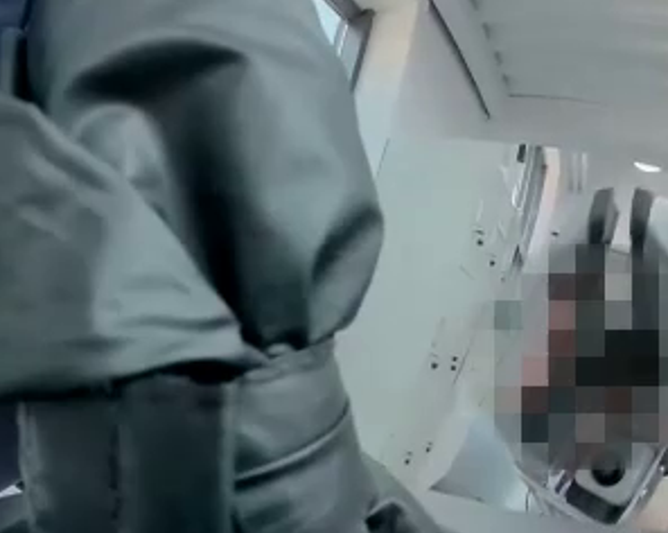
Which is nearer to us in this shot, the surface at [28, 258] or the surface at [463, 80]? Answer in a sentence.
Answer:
Of the surface at [28, 258] and the surface at [463, 80], the lower depth value goes to the surface at [28, 258].
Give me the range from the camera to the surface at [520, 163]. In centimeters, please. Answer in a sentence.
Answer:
In this image, the depth of the surface at [520, 163] is roughly 334cm.
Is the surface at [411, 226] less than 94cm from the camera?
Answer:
no
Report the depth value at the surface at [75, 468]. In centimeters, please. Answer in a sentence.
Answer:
The surface at [75, 468] appears at a camera distance of 4cm.
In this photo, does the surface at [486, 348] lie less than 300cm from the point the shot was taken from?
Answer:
yes
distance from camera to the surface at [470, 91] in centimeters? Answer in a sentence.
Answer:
In camera coordinates, the surface at [470, 91] has a depth of 210cm.
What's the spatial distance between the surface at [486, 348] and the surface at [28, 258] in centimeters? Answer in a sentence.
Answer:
As the crow flies, the surface at [486, 348] to the surface at [28, 258] is 210cm.
